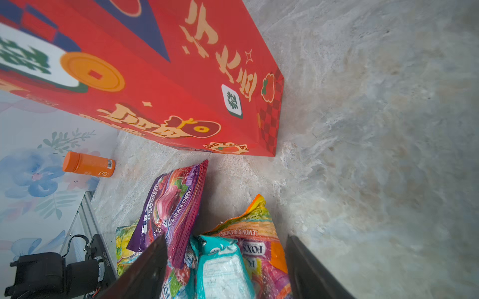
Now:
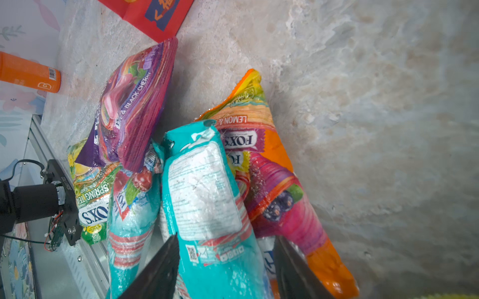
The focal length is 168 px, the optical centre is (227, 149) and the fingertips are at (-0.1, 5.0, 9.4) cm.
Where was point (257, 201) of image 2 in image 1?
out of view
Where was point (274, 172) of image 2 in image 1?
[280, 277]
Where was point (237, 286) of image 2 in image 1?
out of view
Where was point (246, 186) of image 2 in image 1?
[260, 287]
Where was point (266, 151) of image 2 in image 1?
[273, 259]
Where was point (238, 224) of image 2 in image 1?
out of view
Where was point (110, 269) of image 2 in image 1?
out of view
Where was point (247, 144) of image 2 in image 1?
[259, 253]
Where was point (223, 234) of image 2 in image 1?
out of view
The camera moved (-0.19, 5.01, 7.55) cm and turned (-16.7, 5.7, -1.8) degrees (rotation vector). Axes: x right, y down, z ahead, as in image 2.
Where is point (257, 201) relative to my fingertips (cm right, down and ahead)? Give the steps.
In image 1: out of view, so can't triangulate
Depth by eye ~ 12.0 cm
Right of the camera ~ 2.2 cm
Down from the camera ~ 3.5 cm
Offset = (right, down, depth) - fingertips = (2.2, 3.5, 12.0) - (-0.1, 5.0, 9.4) = (2.3, -1.5, 2.6) cm
Between the fingers? no
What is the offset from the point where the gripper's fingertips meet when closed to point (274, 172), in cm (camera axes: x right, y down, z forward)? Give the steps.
In image 1: (280, 277)
Lens distortion: small, but non-square pixels can throw off triangulation
Depth by eye ~ 11.5 cm
Right of the camera = (x - centre x) * depth / focal length = (274 - 227) * 11.5 / 168 = 3.2 cm
Down from the camera = (y - centre y) * depth / focal length = (172 - 149) * 11.5 / 168 = 1.6 cm
Offset = (right, down, depth) - fingertips = (3.2, 1.6, 11.5) - (-0.1, 5.0, 9.4) = (3.3, -3.4, 2.1) cm
Between the fingers? no
